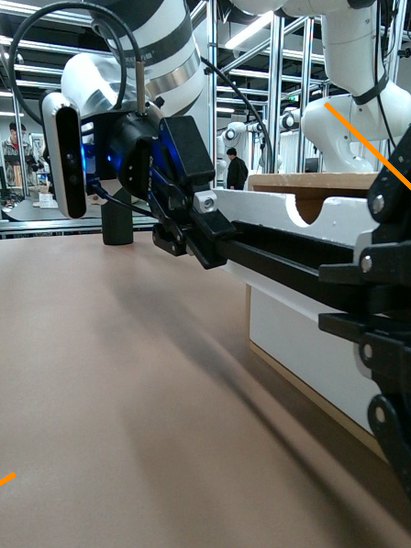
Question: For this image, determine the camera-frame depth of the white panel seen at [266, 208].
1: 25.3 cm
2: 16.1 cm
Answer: 1: 25.3 cm

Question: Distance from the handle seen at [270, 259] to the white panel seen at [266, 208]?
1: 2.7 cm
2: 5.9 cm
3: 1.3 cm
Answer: 2: 5.9 cm

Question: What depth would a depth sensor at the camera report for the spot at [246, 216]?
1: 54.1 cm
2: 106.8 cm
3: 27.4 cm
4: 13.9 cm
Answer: 3: 27.4 cm

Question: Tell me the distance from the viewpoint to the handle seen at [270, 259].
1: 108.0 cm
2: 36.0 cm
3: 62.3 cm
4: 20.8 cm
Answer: 4: 20.8 cm

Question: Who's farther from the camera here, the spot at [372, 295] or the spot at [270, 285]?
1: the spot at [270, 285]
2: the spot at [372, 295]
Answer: 1: the spot at [270, 285]

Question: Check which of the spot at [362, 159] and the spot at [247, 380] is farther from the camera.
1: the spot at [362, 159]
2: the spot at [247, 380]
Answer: 1: the spot at [362, 159]

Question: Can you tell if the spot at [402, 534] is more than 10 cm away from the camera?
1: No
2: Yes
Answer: 2: Yes

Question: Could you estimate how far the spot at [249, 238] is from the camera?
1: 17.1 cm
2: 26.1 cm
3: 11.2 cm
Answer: 2: 26.1 cm

